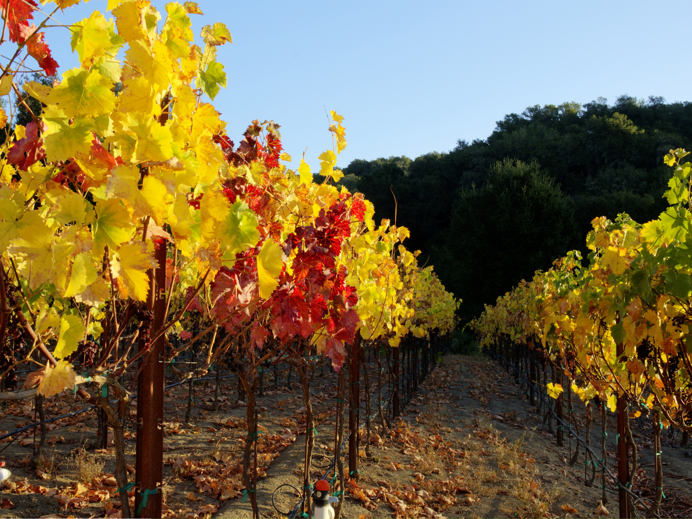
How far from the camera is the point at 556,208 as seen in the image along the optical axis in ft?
84.3

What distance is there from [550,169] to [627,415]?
3508cm

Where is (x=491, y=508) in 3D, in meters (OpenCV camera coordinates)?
(1.50, 2.56, 4.76)

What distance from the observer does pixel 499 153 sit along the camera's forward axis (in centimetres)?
3985

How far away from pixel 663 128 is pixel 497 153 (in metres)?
12.0

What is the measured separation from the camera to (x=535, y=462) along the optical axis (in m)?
6.48

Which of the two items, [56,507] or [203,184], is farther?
[56,507]

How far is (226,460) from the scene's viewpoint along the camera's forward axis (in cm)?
542

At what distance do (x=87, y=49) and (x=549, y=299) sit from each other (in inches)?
238

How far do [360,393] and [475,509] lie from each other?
20.7 feet

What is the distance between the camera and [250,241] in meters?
1.27

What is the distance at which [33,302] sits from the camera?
194 cm

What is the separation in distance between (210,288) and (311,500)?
2.56m

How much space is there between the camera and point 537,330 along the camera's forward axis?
28.1 ft

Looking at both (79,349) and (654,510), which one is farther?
(654,510)

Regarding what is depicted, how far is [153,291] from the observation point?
143 centimetres

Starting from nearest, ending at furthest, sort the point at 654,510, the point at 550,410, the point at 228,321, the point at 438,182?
the point at 228,321 < the point at 654,510 < the point at 550,410 < the point at 438,182

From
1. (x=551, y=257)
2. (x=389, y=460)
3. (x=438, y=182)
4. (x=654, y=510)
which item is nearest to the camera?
(x=654, y=510)

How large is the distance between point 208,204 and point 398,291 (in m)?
5.05

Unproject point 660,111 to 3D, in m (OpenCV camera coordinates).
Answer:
(25.71, -12.10, 37.83)

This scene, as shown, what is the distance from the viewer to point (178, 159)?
112 centimetres

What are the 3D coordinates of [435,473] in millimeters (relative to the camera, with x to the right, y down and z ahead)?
(1083, 2598, 5618)

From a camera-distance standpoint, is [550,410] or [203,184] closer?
[203,184]
